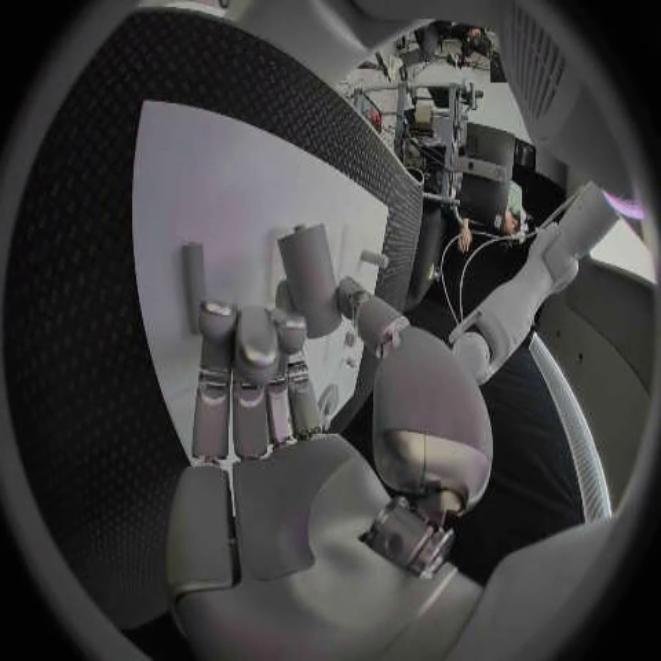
sensor-to-pixel (295, 198) distance - 164 millimetres
depth reading for pixel (299, 137) - 141 millimetres
farther object (pixel (338, 350) | pixel (240, 244)) - pixel (338, 350)
